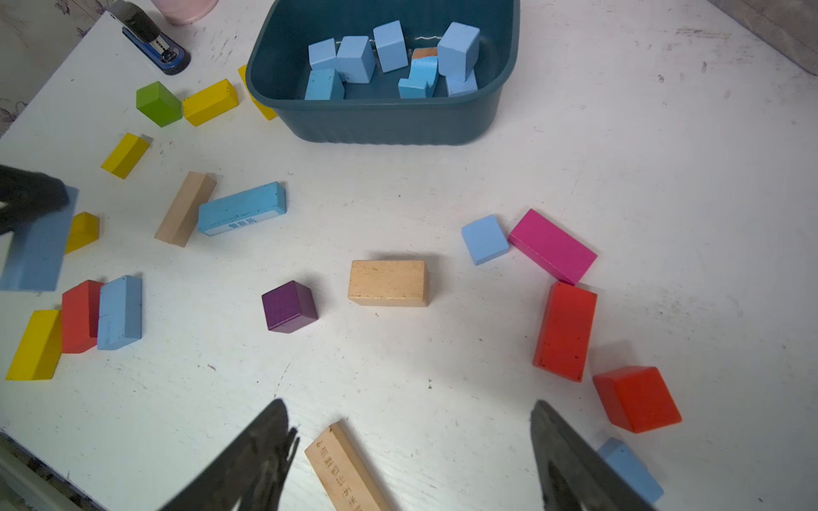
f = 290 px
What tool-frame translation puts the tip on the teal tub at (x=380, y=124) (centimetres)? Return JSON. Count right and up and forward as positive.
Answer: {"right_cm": -3, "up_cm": 7, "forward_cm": 22}
